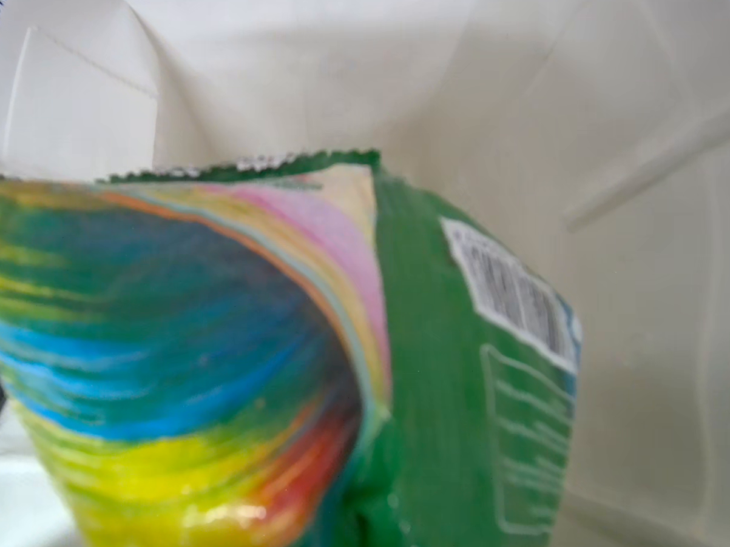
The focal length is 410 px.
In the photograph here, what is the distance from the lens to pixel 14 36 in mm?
93

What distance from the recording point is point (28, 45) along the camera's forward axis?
0.315 ft

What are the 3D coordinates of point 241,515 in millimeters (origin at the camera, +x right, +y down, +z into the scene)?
(-15, 27, 45)

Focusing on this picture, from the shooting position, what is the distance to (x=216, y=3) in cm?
11.8

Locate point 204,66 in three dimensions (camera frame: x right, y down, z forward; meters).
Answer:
(-0.056, -0.067, 0.138)

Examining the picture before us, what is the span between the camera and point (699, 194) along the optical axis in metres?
0.099

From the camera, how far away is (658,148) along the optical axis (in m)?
0.105

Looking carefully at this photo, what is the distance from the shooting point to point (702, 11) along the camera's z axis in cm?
9.6

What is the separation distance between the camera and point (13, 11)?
9.2cm

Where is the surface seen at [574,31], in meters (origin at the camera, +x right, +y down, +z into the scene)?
(0.046, -0.052, 0.113)

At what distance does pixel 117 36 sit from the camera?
4.51 inches

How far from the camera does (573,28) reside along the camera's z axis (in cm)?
11.3
